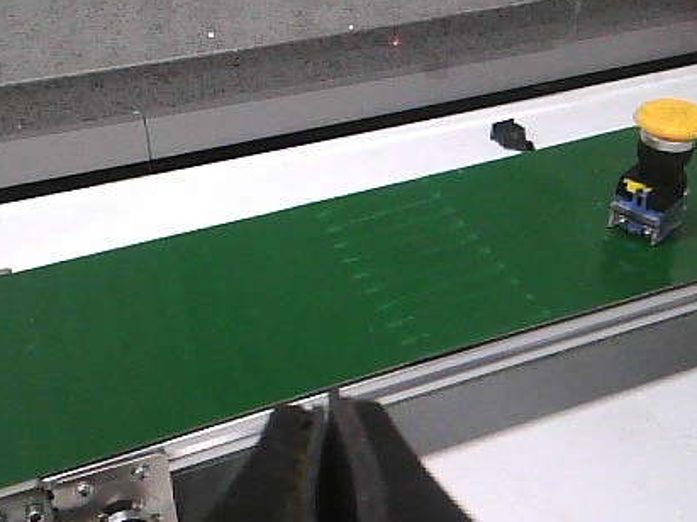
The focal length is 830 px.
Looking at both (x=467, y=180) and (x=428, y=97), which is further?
(x=428, y=97)

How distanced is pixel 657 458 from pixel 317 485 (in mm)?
403

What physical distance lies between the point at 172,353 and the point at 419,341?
12.3cm

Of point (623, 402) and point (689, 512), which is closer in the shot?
point (689, 512)

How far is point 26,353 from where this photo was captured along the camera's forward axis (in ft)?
1.351

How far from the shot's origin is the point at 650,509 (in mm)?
424

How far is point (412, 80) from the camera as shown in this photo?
718 millimetres

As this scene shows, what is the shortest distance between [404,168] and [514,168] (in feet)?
0.492

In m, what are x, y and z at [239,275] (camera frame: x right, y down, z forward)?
(-0.060, 0.008, 0.459)

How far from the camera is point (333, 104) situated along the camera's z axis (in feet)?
2.312

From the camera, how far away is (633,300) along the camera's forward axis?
441mm

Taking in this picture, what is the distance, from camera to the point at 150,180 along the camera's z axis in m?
0.666

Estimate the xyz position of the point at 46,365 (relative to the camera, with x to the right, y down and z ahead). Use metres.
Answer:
(-0.147, 0.051, 0.405)

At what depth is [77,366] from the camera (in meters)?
0.405

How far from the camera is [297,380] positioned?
39.7cm

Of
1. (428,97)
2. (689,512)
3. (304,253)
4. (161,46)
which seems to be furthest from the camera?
(428,97)

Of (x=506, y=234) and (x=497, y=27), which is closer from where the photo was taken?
(x=506, y=234)

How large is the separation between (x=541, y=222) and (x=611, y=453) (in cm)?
13.5

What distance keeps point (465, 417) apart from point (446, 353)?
5.1 cm

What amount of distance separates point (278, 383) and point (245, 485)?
1.021 ft

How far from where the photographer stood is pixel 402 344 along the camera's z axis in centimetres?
41.6

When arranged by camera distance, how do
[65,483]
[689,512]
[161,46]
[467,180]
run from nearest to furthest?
[65,483] < [689,512] < [467,180] < [161,46]

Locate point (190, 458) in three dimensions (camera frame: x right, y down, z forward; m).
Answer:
(-0.072, 0.090, 0.377)
